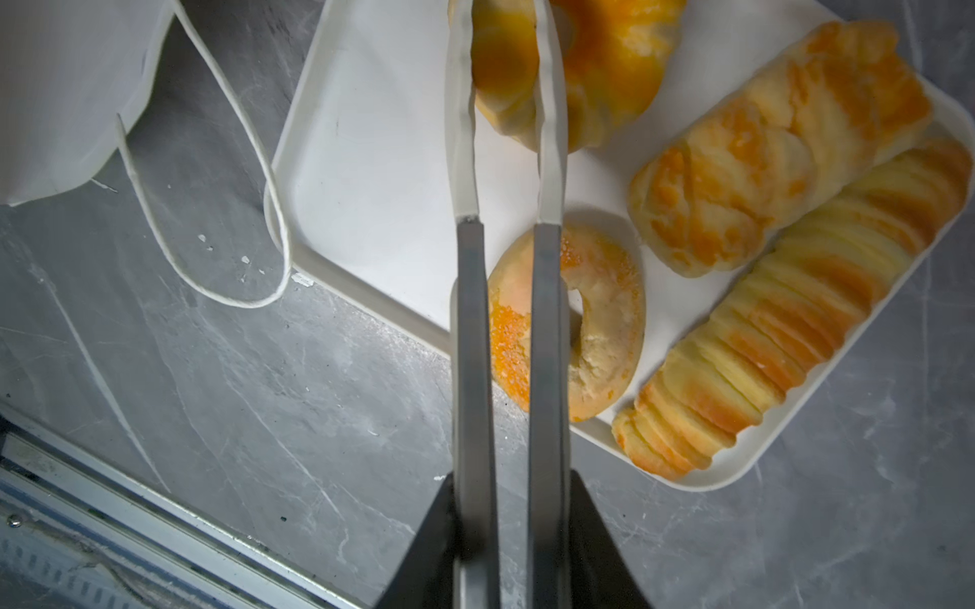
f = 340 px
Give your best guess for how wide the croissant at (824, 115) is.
5.5 cm
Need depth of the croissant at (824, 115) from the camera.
13.0 cm
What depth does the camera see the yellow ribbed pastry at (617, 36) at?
12.8 cm
